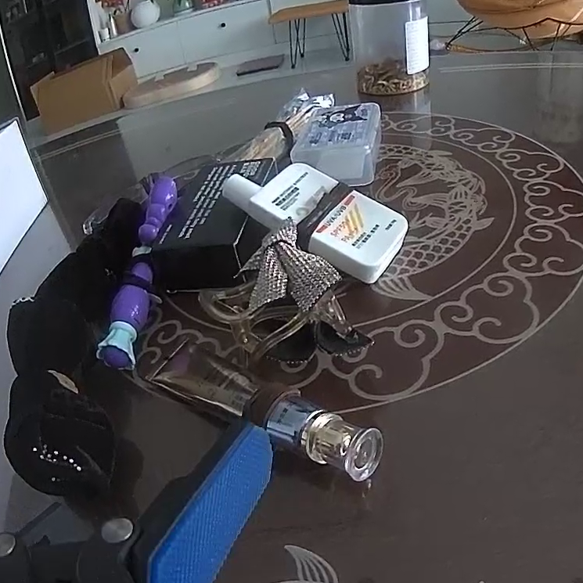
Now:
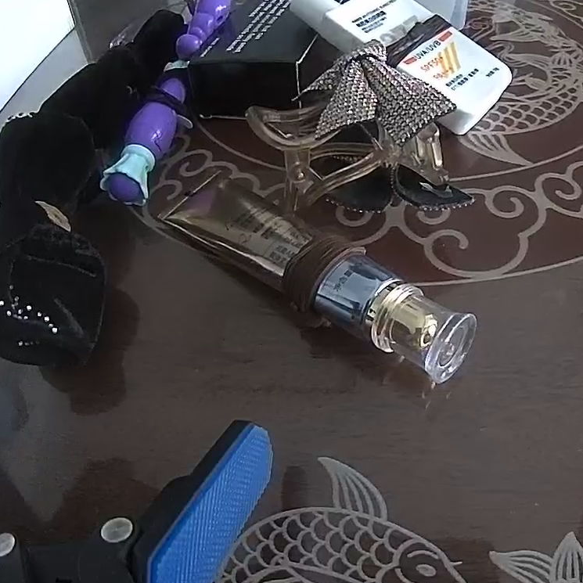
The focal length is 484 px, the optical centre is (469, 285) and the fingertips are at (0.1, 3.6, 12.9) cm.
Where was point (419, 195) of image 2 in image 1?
[334, 343]
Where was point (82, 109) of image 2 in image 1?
[71, 291]
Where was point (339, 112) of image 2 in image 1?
[261, 292]
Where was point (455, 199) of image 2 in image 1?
[362, 342]
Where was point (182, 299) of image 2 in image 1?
[172, 442]
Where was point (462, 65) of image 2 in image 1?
[365, 224]
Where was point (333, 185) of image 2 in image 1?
[273, 343]
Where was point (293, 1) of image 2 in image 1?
[225, 187]
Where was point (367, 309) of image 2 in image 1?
[301, 434]
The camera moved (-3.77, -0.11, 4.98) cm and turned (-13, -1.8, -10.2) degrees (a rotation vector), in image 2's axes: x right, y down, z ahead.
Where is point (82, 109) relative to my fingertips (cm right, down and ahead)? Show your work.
In image 1: (71, 291)
Lens distortion: too large to triangulate
Depth ≈ 16.6 cm
Right of the camera ≈ -18.7 cm
Down from the camera ≈ -8.5 cm
Offset = (right, down, depth) − fingertips = (-18.7, -8.5, 16.6) − (0.1, 3.6, 12.9) = (-18.8, -12.1, 3.7) cm
Would the fingertips close on that exact spot? no
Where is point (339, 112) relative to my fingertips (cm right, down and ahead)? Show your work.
In image 1: (261, 292)
Lens distortion: too large to triangulate
Depth ≈ 14.4 cm
Right of the camera ≈ -4.2 cm
Down from the camera ≈ -5.5 cm
Offset = (right, down, depth) − fingertips = (-4.2, -5.5, 14.4) − (0.1, 3.6, 12.9) = (-4.3, -9.1, 1.5) cm
Would the fingertips close on that exact spot? no
